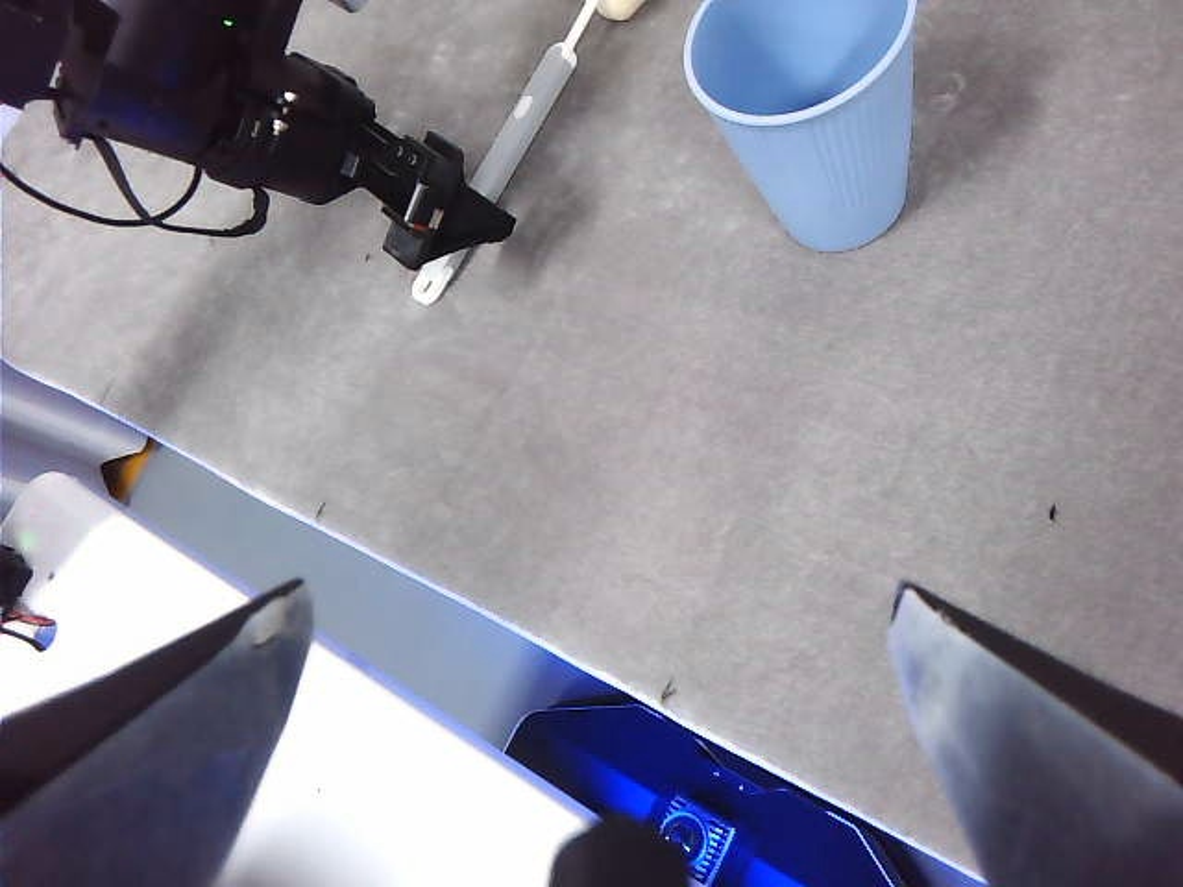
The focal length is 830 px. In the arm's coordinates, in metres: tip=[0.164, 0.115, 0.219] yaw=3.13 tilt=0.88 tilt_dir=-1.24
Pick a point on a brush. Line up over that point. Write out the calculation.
Brush: at (516, 121)
Going straight down, the gripper lands at: (807, 739)
Offset right in the picture ≈ -0.130 m
Offset up in the picture ≈ 0.334 m
Picture right, in the arm's axes = (cos(yaw), sin(yaw)) = (cos(3.13), sin(3.13)) = (-1.000, 0.012)
Picture up, in the arm's axes = (-sin(yaw), cos(yaw)) = (-0.012, -1.000)
Move = offset right × picture right + offset up × picture up = -0.130 × (-1.000, 0.012) + 0.334 × (-0.012, -1.000) = (0.126, -0.336) m
New position = tip + move = (0.164, 0.115) + (0.126, -0.336) = (0.290, -0.221) m
Distance to move = √(0.126² + (-0.336)²) = 0.359 m
Lined up before moving (within 0.02 m)? 0.359 ≥ 0.02, so no
